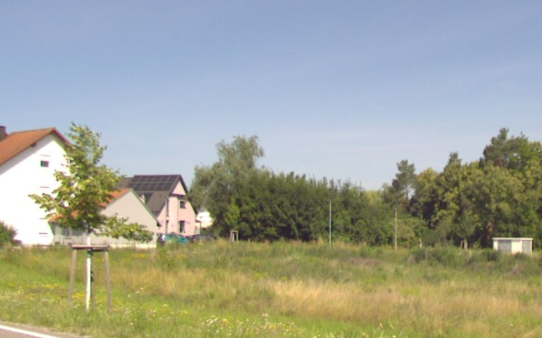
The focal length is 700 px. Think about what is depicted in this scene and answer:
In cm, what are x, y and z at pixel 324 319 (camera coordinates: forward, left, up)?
(2880, -227, -614)

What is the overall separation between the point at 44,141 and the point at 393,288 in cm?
3717

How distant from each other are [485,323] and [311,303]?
30.6ft

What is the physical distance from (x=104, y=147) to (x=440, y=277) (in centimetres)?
3680

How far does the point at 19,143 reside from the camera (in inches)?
2567

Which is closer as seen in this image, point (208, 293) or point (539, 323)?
point (539, 323)

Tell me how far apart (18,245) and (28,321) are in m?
48.9

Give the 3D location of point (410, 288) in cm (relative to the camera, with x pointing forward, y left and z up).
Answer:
(4098, -845, -703)

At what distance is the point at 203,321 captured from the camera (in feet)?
96.2

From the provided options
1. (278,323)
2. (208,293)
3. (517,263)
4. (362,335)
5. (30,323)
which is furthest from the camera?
(517,263)

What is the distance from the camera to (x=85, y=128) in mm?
15255

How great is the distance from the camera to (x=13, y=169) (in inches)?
2453

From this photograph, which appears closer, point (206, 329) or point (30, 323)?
point (30, 323)

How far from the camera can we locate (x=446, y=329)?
989 inches

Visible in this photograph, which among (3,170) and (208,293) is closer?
(208,293)

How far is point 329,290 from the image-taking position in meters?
39.8

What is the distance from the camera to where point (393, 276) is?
48.2 metres

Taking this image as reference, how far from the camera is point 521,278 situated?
166 ft

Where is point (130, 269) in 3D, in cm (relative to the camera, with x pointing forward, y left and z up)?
(4791, 924, -661)

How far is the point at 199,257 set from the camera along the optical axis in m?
55.3

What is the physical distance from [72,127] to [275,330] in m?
13.5

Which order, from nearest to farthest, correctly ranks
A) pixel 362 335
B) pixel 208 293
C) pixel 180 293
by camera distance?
pixel 362 335 → pixel 208 293 → pixel 180 293

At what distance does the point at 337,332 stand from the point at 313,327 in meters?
1.49
